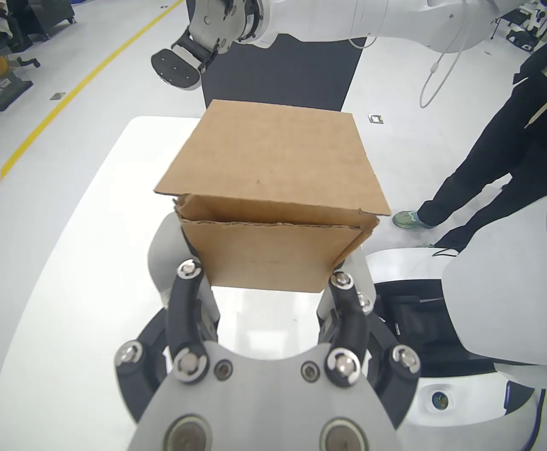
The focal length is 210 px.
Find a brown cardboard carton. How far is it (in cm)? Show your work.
Location: (278, 190)
Endpoints: (156, 187), (387, 206)
Size in pixels = sqrt((387 - 156)^2 + (206 - 187)^2) = 232 px
True size: about 8.2 cm
Distance from the camera = focal length * true size / size in pixels = 210 * 8.2 / 232 = 7.4 cm
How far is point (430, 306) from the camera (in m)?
0.683
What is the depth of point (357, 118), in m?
1.759
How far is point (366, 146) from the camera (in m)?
1.589
